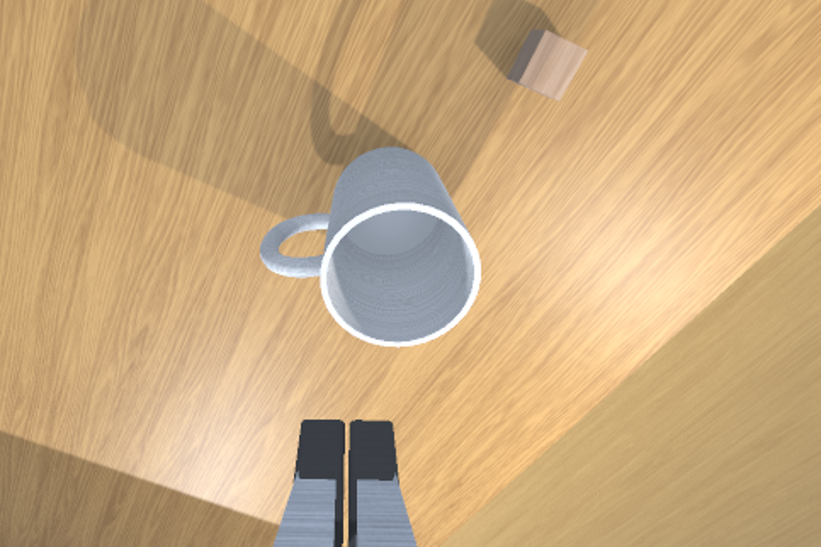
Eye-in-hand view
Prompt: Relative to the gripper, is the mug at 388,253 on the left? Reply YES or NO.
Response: NO.

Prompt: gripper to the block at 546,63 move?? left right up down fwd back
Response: Travel 10.1 centimeters right, 7.5 centimeters up and 19.2 centimeters forward.

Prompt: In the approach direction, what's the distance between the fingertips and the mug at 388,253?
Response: 21.7 centimeters from the fingertips.

